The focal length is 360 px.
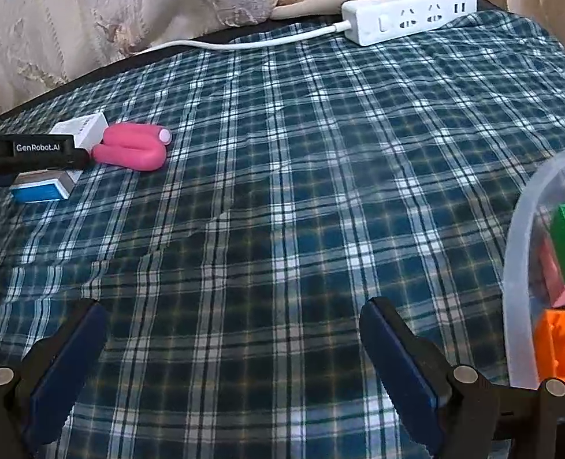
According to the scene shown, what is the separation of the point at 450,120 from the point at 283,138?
0.411 ft

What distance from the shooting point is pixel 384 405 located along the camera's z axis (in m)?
0.131

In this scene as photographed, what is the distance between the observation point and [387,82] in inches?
10.85

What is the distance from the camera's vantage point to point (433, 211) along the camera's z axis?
18.7cm

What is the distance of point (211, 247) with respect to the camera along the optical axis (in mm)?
197

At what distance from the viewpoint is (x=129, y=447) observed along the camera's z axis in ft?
0.429

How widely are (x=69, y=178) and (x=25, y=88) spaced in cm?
34.2

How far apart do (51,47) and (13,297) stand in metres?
0.398

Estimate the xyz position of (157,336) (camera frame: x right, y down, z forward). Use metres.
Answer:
(-0.062, 0.056, 0.167)

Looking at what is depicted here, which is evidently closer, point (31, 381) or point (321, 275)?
point (31, 381)

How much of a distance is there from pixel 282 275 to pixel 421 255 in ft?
0.236

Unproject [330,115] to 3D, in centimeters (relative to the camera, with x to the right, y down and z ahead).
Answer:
(3.8, -8.6, 25.9)

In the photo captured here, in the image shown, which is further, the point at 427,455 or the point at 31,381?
the point at 427,455

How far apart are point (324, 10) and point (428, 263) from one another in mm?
317

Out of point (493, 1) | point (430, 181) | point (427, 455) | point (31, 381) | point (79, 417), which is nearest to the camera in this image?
point (31, 381)

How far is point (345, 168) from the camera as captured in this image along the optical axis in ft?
0.720

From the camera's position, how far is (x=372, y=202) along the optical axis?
0.650ft

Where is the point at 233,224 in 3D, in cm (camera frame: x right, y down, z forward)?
(-2.9, -0.3, 20.5)

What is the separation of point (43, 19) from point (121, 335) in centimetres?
46.0

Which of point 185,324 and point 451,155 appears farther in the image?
point 451,155

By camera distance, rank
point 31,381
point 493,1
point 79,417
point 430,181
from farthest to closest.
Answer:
point 493,1 > point 430,181 > point 79,417 > point 31,381

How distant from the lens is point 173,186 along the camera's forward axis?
23.9cm

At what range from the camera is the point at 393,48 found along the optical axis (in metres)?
0.317
